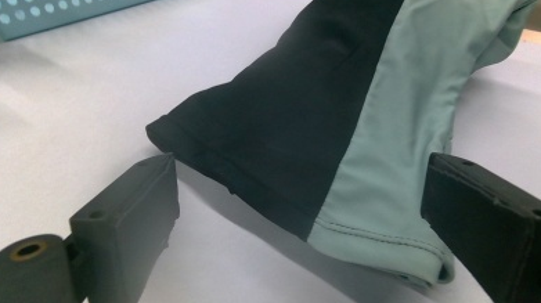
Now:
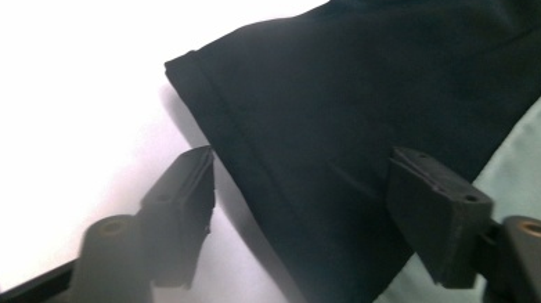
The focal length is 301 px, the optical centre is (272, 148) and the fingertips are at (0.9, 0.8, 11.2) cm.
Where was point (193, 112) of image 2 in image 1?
[170, 154]
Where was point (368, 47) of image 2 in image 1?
[274, 88]
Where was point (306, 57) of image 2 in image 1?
[237, 102]
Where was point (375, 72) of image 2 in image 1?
[282, 99]
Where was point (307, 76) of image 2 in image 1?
[241, 112]
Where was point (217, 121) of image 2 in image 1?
[190, 147]
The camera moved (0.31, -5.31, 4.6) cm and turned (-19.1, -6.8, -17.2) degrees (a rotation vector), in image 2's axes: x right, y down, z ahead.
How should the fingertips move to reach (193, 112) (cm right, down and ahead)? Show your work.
Match in image 1: (170, 154)
Lens distortion: small
With the camera's turn undone = (170, 154) rotated by (19.1, 6.8, 17.2) degrees = (221, 26)
Disparity in y = 26 − 112 = -86 px
Pixels from centre = 26 − 148 = -122 px
Depth = (focal length × move down − pixels from centre × move ahead) / disparity = (301 × (-5.31) − (-122) × 4.6) / (-86) = (-1598.31 − (-561.2)) / (-86) = -1037.11 / (-86) = 12.1 cm
Right of the camera = (x − centre x) × depth / focal length = (193 − 272) × 12.1 / 301 = -3.2 cm
Down from the camera = (y − centre y) × depth / focal length = (112 − 148) × 12.1 / 301 = -1.4 cm
From the fingertips = (right, down, depth) − fingertips = (-3.2, -1.4, 12.1) − (0.9, 0.8, 11.2) = (-4.1, -2.2, 0.9) cm
Would closing now pinch that exact spot? no
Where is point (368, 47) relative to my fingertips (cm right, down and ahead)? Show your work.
Match in image 1: (274, 88)
Lens distortion: small
With the camera's turn undone = (274, 88) rotated by (19.1, 6.8, 17.2) degrees = (349, -19)
Disparity in y = -19 − 47 = -66 px
Pixels from centre = -19 − 148 = -167 px
Depth = (focal length × move down − pixels from centre × move ahead) / disparity = (301 × (-5.31) − (-167) × 4.6) / (-66) = (-1598.31 − (-768.2)) / (-66) = -830.11 / (-66) = 12.6 cm
Right of the camera = (x − centre x) × depth / focal length = (368 − 272) × 12.6 / 301 = 4.0 cm
Down from the camera = (y − centre y) × depth / focal length = (47 − 148) × 12.6 / 301 = -4.2 cm
From the fingertips = (right, down, depth) − fingertips = (4.0, -4.2, 12.6) − (0.9, 0.8, 11.2) = (3.1, -5.0, 1.4) cm
Would closing now pinch that exact spot? no
